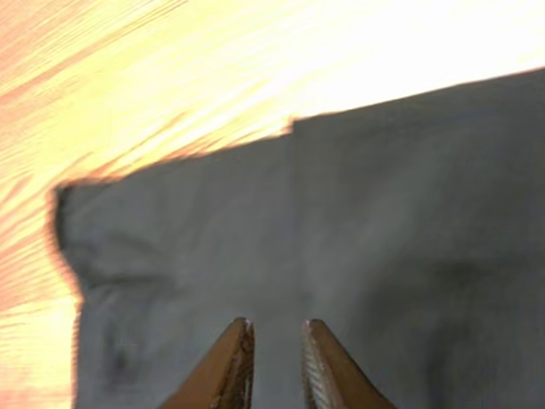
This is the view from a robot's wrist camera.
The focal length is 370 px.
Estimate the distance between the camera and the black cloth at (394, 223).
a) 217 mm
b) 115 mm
a) 217 mm
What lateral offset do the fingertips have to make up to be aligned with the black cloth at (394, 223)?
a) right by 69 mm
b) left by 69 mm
a) right by 69 mm
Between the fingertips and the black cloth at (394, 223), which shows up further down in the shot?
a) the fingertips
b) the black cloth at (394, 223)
a) the fingertips
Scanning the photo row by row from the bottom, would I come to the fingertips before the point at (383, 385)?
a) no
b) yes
a) no
